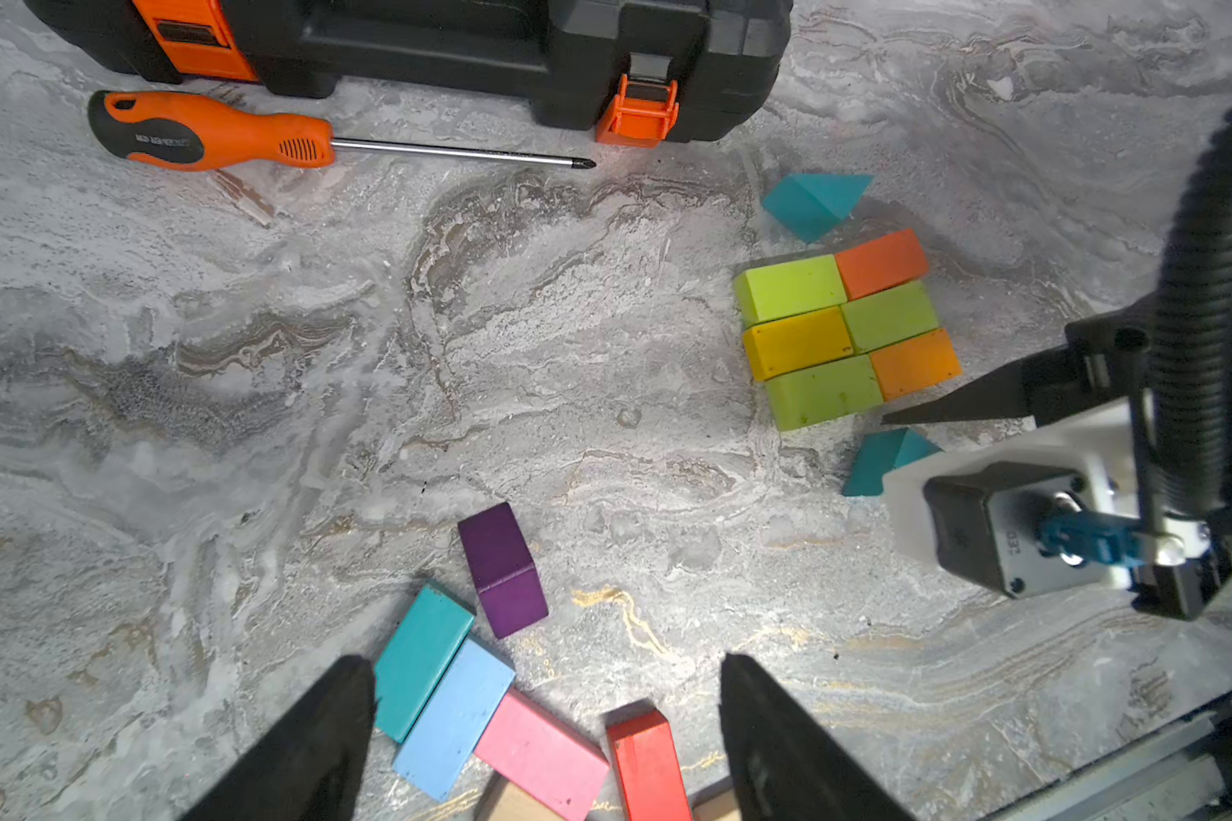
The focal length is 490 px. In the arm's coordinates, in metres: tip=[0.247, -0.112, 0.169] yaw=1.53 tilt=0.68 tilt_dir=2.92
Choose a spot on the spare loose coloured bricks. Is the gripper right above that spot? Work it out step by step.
Spare loose coloured bricks: at (451, 720)
Going straight down, the gripper lands at: (507, 587)
Gap right in the image ≈ -0.024 m
Gap up in the image ≈ -0.057 m
Image right, in the arm's axes = (cos(yaw), sin(yaw)) = (cos(1.53), sin(1.53)) = (0.041, 0.999)
Image up, in the arm's axes = (-sin(yaw), cos(yaw)) = (-0.999, 0.041)
Move = gap right * image right + gap up * image up = -0.024 * (0.041, 0.999) + (-0.057) * (-0.999, 0.041) = (0.056, -0.026) m
Target = tip + move = (0.247, -0.112) + (0.056, -0.026) = (0.303, -0.138) m
Distance to move = sqrt(0.056^2 + (-0.026)^2) = 0.062 m
Lined up (within 0.02 m)? 0.062 >= 0.02, so no
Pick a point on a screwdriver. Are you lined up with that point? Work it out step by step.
Screwdriver: at (317, 146)
Going straight down, the gripper lands at: (507, 587)
Gap right in the image ≈ -0.103 m
Gap up in the image ≈ 0.209 m
Image right, in the arm's axes = (cos(yaw), sin(yaw)) = (cos(1.53), sin(1.53)) = (0.041, 0.999)
Image up, in the arm's axes = (-sin(yaw), cos(yaw)) = (-0.999, 0.041)
Move = gap right * image right + gap up * image up = -0.103 * (0.041, 0.999) + 0.209 * (-0.999, 0.041) = (-0.213, -0.094) m
Target = tip + move = (0.247, -0.112) + (-0.213, -0.094) = (0.034, -0.206) m
Distance to move = sqrt((-0.213)^2 + (-0.094)^2) = 0.233 m
Lined up (within 0.02 m)? 0.233 >= 0.02, so no
